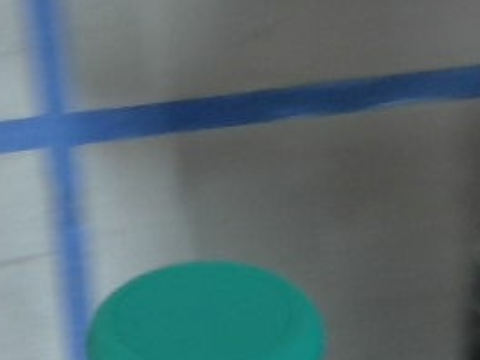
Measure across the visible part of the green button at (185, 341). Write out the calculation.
Real size: about 3.8 cm
Opposite edges: (89, 341), (322, 341)
Size in the image = 322 - 89 = 233 px
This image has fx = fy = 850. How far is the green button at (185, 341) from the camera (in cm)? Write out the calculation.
Depth = focal length * real size / size in the image = 850 * 3.8 / 233 = 13.9 cm
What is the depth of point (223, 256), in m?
0.283
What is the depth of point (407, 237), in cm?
28.1
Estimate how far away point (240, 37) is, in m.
0.265
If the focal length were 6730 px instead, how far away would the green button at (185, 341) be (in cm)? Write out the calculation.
Depth = focal length * real size / size in the image = 6730 * 3.8 / 233 = 109.8 cm
